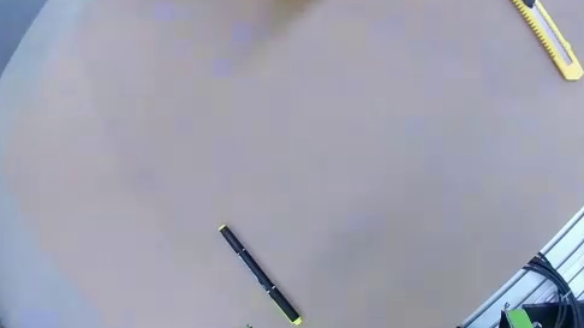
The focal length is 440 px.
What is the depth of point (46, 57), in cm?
144.1
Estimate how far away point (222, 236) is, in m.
0.46
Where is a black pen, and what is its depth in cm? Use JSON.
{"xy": [261, 276], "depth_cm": 45.2}
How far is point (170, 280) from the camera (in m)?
0.47
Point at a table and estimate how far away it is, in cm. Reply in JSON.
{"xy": [383, 168], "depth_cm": 43.0}
